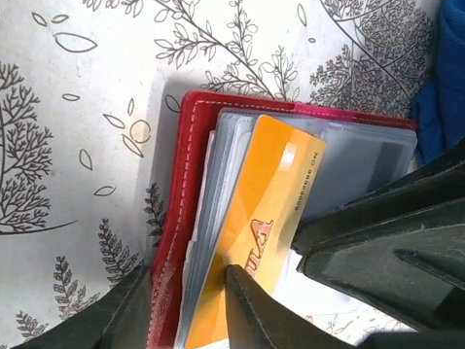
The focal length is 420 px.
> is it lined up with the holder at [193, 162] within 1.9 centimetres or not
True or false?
False.
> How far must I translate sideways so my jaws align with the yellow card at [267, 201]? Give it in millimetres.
Right 29 millimetres.
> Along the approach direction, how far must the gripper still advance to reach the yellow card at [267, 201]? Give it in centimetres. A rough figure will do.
Approx. 2 centimetres.
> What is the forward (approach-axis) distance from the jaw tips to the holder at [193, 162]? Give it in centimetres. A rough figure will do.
Approx. 2 centimetres.
